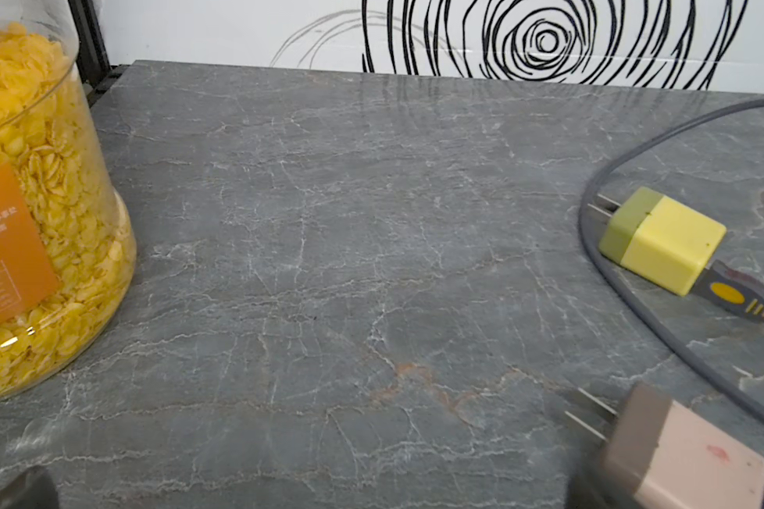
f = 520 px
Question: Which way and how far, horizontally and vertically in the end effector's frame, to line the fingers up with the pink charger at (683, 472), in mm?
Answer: In the gripper's frame, pointing the fingers straight at the pink charger at (683, 472) calls for a shift of 126 mm right and 74 mm down.

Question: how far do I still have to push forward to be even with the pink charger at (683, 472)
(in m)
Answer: The pink charger at (683, 472) lies ahead of the gripper tips, along the gripper axis, by 0.056 m.

